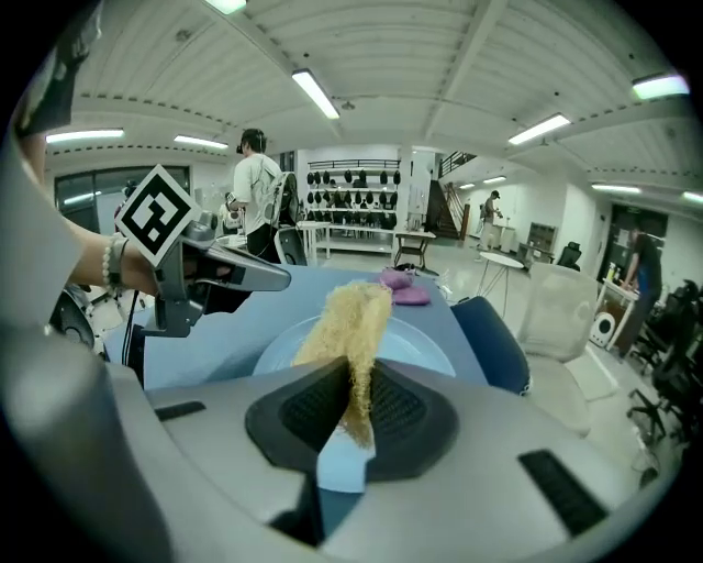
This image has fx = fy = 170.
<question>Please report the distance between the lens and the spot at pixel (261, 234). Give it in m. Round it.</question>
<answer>About 1.16 metres.</answer>
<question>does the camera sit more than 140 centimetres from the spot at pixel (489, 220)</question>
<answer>Yes.</answer>
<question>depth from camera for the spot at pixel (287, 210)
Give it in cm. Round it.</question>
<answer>About 123 centimetres.</answer>
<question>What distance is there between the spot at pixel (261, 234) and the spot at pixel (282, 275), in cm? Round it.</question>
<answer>About 123 centimetres.</answer>
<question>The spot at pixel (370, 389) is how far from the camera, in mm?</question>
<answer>About 97 millimetres.</answer>
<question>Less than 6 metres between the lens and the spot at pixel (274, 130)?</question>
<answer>Yes.</answer>
